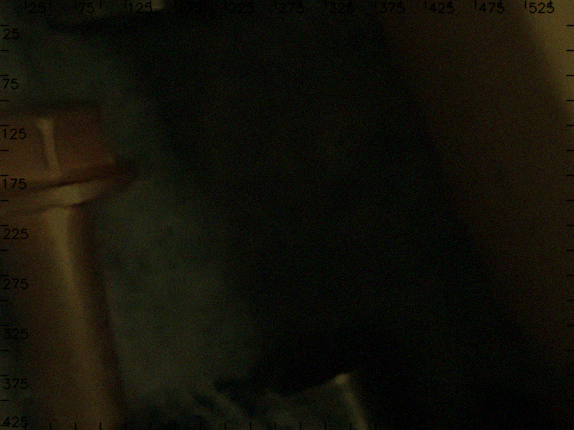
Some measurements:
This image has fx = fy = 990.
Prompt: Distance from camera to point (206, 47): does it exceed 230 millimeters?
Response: no

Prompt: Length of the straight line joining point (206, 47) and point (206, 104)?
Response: about 6 millimeters

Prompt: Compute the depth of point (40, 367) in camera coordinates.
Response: about 106 millimeters

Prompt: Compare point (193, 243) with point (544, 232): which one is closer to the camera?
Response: point (544, 232)

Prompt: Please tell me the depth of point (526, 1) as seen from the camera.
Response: about 62 millimeters

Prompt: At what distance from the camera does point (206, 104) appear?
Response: about 113 millimeters

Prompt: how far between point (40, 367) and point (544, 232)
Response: about 55 millimeters

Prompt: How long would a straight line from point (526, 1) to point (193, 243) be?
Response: about 61 millimeters

